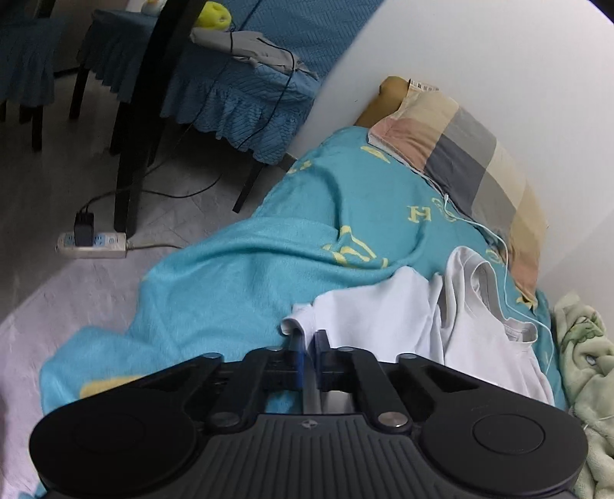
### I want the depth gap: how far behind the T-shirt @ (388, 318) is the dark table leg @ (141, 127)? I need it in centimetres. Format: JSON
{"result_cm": 20.1}

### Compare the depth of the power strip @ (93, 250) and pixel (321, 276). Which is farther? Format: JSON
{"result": "power strip @ (93, 250)"}

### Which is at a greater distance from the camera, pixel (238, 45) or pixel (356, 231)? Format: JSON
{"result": "pixel (238, 45)"}

